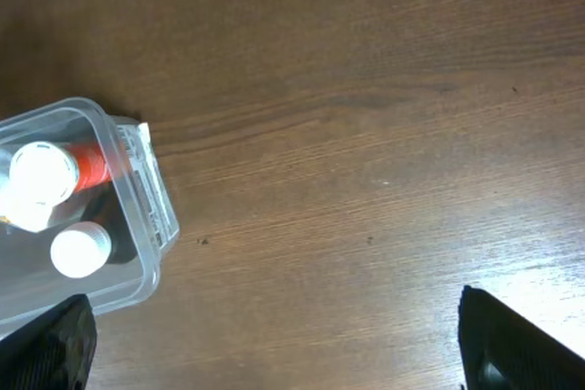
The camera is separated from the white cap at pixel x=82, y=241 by 252 millimetres.
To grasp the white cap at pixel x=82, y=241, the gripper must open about 35 millimetres.
